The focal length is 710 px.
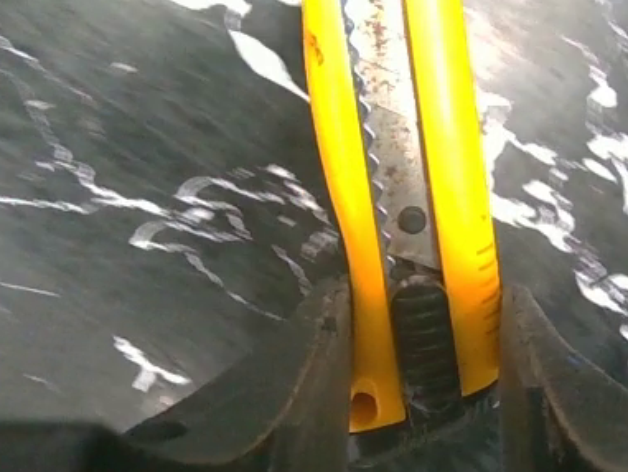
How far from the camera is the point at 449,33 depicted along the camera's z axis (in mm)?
122

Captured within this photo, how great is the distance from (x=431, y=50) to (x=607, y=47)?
0.151 ft

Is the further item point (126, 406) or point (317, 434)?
point (126, 406)

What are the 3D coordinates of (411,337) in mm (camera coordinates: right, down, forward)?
(19, 19, 136)

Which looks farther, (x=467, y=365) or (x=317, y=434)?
(x=467, y=365)

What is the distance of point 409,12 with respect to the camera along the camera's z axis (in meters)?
0.121

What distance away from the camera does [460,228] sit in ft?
0.424

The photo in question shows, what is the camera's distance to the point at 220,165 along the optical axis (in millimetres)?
146

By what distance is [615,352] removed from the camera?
0.164m

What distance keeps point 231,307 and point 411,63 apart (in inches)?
2.57

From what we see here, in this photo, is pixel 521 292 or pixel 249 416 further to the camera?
pixel 521 292

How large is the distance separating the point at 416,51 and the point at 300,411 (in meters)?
0.068

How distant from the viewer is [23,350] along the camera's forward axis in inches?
6.19

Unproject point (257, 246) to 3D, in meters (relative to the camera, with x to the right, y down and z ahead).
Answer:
(-0.011, 0.002, 0.152)

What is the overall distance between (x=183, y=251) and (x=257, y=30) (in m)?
0.047

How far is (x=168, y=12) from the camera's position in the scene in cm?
13.7

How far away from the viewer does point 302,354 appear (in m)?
0.102

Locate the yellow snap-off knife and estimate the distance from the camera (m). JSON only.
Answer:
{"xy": [386, 56], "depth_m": 0.123}
